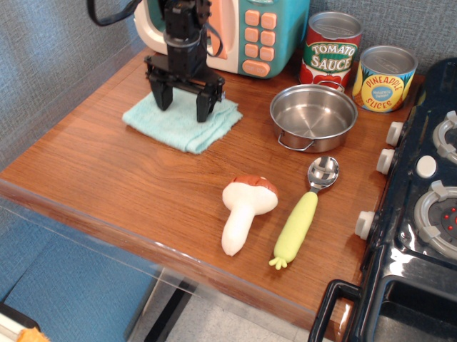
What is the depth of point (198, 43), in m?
0.489
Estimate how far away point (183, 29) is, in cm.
45.7
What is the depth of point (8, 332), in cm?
26.2
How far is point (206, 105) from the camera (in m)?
0.512
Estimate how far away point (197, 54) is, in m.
0.495
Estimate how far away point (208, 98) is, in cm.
50.5
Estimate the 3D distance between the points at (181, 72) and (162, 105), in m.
0.065
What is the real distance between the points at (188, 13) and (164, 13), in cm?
3.5
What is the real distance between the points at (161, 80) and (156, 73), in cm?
1.1
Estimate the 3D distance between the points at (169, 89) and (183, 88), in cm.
3.6
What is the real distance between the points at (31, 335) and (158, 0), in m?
0.333
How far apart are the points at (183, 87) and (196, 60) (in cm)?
3.8
